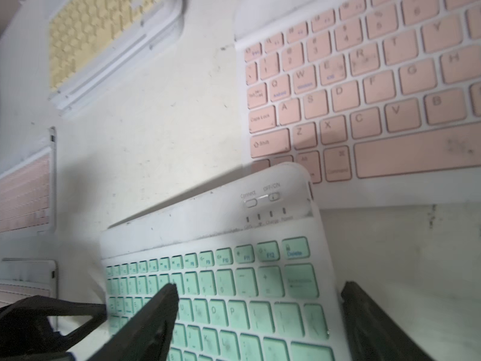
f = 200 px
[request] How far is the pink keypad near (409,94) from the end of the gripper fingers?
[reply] Around 128 millimetres
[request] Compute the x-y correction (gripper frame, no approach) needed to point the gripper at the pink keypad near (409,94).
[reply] Right by 83 millimetres; up by 76 millimetres
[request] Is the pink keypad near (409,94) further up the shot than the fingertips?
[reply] Yes
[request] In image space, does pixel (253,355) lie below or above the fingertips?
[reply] Below
